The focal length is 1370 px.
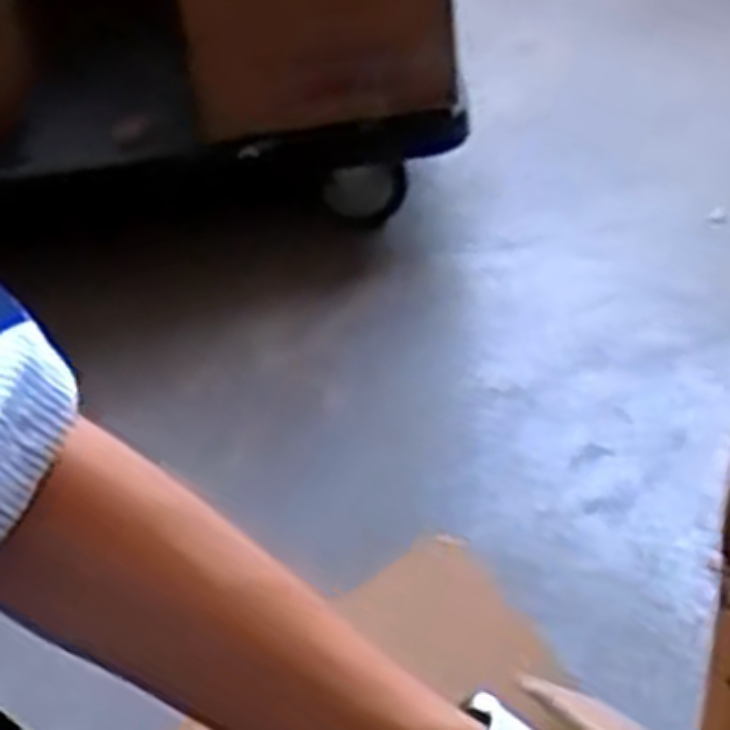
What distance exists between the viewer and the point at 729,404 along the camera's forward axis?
144.9 cm

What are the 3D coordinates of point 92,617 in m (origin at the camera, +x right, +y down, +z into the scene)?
(-0.093, 0.087, 0.475)

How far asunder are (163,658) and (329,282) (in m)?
1.193

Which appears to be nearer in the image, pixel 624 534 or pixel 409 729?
pixel 409 729

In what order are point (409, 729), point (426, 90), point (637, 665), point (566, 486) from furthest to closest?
point (426, 90)
point (566, 486)
point (637, 665)
point (409, 729)

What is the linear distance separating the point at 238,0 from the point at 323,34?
9.8 centimetres

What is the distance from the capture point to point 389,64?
1502 millimetres

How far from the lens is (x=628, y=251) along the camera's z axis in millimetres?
1671

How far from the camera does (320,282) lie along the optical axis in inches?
65.00

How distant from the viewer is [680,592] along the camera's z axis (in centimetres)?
125.3

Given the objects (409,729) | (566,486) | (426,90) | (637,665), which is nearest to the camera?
(409,729)

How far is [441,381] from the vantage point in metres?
1.528

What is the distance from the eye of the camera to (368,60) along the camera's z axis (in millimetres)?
1491

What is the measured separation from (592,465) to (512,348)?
0.209 m

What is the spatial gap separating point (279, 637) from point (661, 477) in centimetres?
96.6

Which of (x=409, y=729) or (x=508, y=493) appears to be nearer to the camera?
(x=409, y=729)

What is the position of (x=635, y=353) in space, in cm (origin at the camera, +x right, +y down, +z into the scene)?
(30.8, -1.3, 154.6)

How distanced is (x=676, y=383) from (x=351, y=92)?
0.478 meters

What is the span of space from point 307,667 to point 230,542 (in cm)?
5.0

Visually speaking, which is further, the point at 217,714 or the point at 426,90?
the point at 426,90

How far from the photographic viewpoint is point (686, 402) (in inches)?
57.71

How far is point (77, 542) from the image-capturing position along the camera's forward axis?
460 mm

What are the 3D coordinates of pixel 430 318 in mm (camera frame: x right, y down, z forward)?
(77, -54, 1598)
